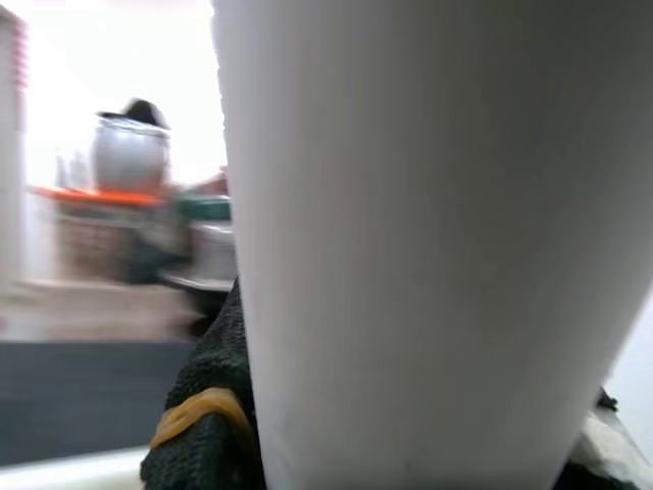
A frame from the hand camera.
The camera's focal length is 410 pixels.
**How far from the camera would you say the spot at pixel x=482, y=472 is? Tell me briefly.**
6.4 cm or so.

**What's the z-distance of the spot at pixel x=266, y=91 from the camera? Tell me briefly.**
I'd estimate 5.2 cm.

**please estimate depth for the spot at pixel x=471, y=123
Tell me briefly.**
The spot at pixel x=471, y=123 sits about 4.4 cm away.

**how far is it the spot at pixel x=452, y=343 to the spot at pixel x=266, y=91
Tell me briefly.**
Best guess: 4.0 cm.

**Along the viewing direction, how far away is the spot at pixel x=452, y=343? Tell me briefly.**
That's 5.5 cm.

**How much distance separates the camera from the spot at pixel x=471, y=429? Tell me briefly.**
The camera is 6.0 cm from the spot at pixel x=471, y=429.

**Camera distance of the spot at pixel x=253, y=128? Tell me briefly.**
Approximately 5.5 cm.

